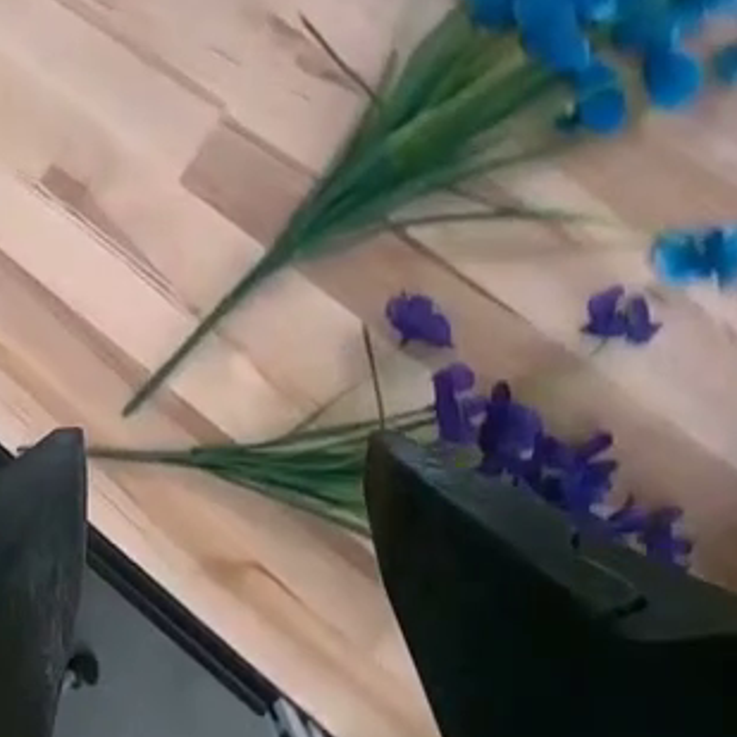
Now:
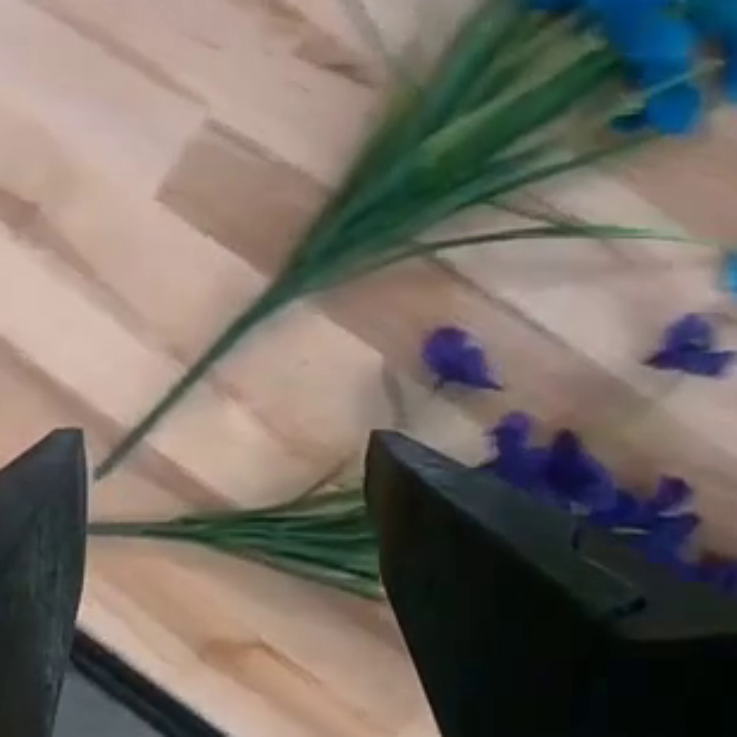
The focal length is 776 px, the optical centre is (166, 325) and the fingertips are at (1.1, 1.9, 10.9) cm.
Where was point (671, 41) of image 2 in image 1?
[595, 55]
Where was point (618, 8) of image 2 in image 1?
[547, 27]
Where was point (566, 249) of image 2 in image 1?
[514, 230]
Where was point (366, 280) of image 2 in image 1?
[346, 252]
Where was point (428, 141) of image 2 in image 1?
[392, 136]
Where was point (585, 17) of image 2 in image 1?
[522, 35]
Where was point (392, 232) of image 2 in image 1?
[366, 212]
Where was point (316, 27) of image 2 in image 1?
[311, 43]
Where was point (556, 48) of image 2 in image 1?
[502, 60]
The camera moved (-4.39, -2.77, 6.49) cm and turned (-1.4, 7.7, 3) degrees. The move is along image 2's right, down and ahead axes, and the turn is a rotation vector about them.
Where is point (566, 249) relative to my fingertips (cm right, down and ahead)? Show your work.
Match in image 1: (514, 230)
Lens distortion: small
Corrected for the turn = (514, 230) rotated by (1.4, -7.7, -3) degrees = (391, 201)
Shift in x = 391 - 566 = -175 px
Pixels from centre = 391 - 166 = 225 px
Depth = (focal length * move right - pixels from centre * move ahead) / shift = (776 * (-4.39) - 225 * 6.49) / (-175) = (-3406.64 - 1460.25) / (-175) = -4866.89 / (-175) = 27.8 cm
Right of the camera = (x - centre x) * depth / focal length = (566 - 166) * 27.8 / 776 = 14.3 cm
Down from the camera = (y - centre y) * depth / focal length = (249 - 325) * 27.8 / 776 = -2.7 cm
Offset = (right, down, depth) - fingertips = (14.3, -2.7, 27.8) - (1.1, 1.9, 10.9) = (13.2, -4.6, 16.9) cm
Is that point where the fingertips would close? no
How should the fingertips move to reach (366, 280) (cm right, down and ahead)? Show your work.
Match in image 1: (346, 252)
Lens distortion: small
Corrected for the turn = (346, 252) rotated by (1.4, -7.7, -3) degrees = (235, 228)
Shift in x = 235 - 366 = -131 px
Pixels from centre = 235 - 166 = 69 px
Depth = (focal length * move right - pixels from centre * move ahead) / shift = (776 * (-4.39) - 69 * 6.49) / (-131) = (-3406.64 - 447.81) / (-131) = -3854.45 / (-131) = 29.4 cm
Right of the camera = (x - centre x) * depth / focal length = (366 - 166) * 29.4 / 776 = 7.6 cm
Down from the camera = (y - centre y) * depth / focal length = (280 - 325) * 29.4 / 776 = -1.7 cm
Offset = (right, down, depth) - fingertips = (7.6, -1.7, 29.4) - (1.1, 1.9, 10.9) = (6.5, -3.6, 18.5) cm
Is that point where the fingertips would close? no
